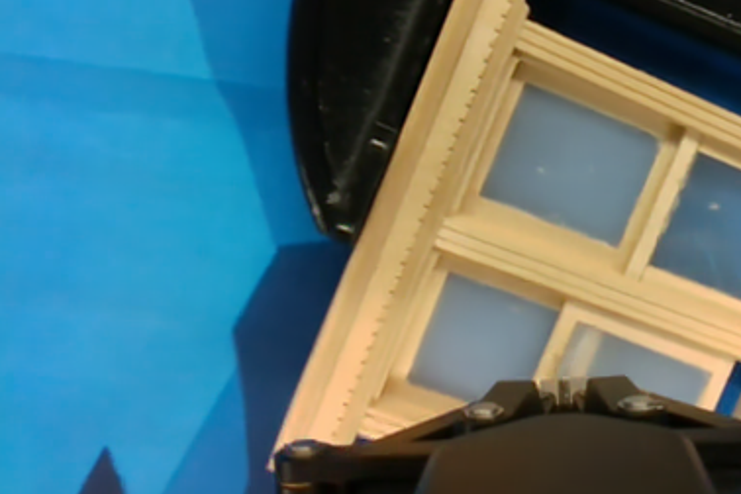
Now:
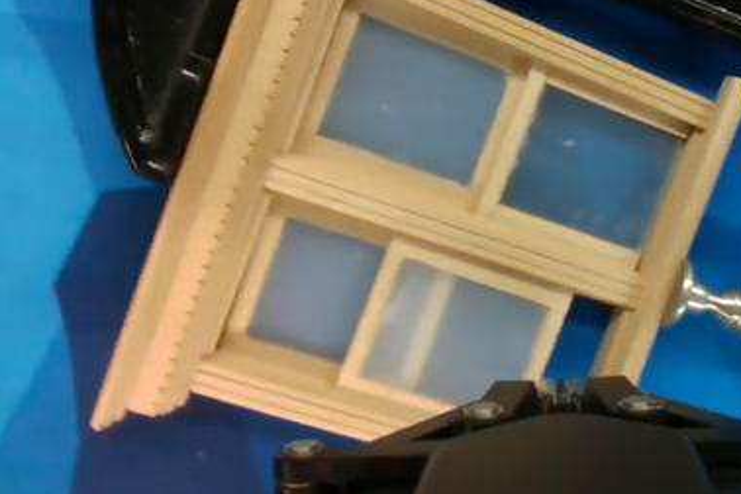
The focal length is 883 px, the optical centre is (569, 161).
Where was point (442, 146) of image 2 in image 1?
[593, 208]
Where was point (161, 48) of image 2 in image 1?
[348, 116]
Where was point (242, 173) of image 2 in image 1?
[416, 233]
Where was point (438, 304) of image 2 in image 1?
[586, 358]
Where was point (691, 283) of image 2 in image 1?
out of view
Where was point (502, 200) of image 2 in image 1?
[651, 262]
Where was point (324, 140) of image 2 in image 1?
[486, 201]
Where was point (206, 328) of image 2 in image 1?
[375, 375]
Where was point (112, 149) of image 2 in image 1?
[297, 209]
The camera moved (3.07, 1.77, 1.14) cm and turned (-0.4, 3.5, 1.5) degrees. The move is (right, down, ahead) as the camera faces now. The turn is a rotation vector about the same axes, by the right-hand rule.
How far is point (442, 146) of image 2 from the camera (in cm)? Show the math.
In image 1: (593, 208)
Lens distortion: small
Corrected for the turn = (593, 208) rotated by (0.4, -3.5, -1.5) degrees = (540, 202)
Parallax in x = 540 − 442 = 98 px
Pixels from centre = 540 − 569 = -29 px
Depth = (focal length × move right − pixels from centre × move ahead) ÷ parallax = (883 × 3.07 − (-29) × 1.14) ÷ 98 = (2710.81 − (-33.06)) ÷ 98 = 2743.87 ÷ 98 = 28.0 cm
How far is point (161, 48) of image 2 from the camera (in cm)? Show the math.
In image 1: (348, 116)
Lens distortion: small
Corrected for the turn = (348, 116) rotated by (0.4, -3.5, -1.5) degrees = (288, 116)
Parallax in x = 288 − 161 = 127 px
Pixels from centre = 288 − 569 = -281 px
Depth = (focal length × move right − pixels from centre × move ahead) ÷ parallax = (883 × 3.07 − (-281) × 1.14) ÷ 127 = (2710.81 − (-320.34)) ÷ 127 = 3031.15 ÷ 127 = 23.9 cm
